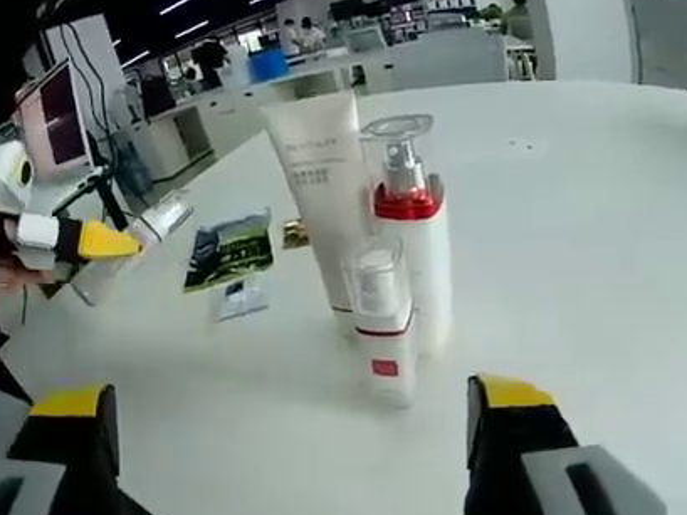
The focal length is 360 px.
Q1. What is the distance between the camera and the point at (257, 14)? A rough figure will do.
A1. About 446 centimetres.

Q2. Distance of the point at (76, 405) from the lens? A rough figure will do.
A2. About 7 centimetres.

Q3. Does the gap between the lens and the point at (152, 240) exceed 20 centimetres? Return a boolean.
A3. True

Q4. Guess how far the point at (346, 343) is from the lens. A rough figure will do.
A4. About 28 centimetres.

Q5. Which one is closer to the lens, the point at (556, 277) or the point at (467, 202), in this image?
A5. The point at (556, 277).

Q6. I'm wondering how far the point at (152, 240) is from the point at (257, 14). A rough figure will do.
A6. About 576 centimetres.

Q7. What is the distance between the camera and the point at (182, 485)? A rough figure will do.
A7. About 19 centimetres.

